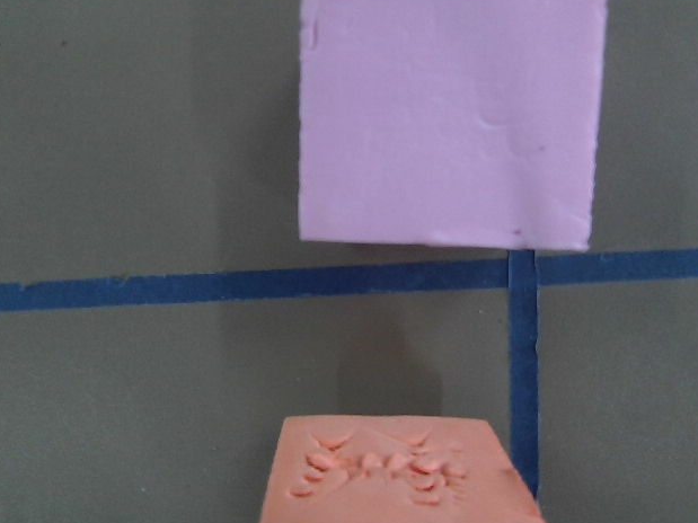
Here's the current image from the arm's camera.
From the camera, pixel (239, 164) is more distant than pixel (573, 214) by 0.059 m.
Pixel (632, 180) sits 0.167 m from the camera.
Of pixel (309, 451) and pixel (347, 25), the one nearer the lens is pixel (347, 25).
